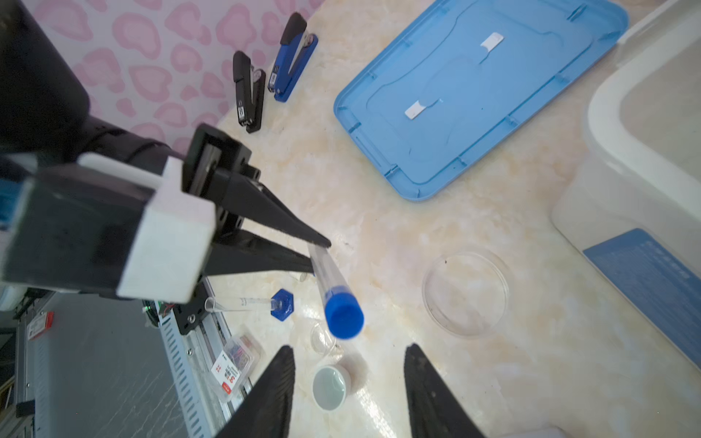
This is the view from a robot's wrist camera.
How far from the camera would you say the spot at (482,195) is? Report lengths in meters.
0.312m

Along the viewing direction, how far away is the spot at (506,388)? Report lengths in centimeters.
25.3cm

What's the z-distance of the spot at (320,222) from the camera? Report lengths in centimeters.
39.3cm

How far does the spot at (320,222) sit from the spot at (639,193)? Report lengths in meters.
0.330m

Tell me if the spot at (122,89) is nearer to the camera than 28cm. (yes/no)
no

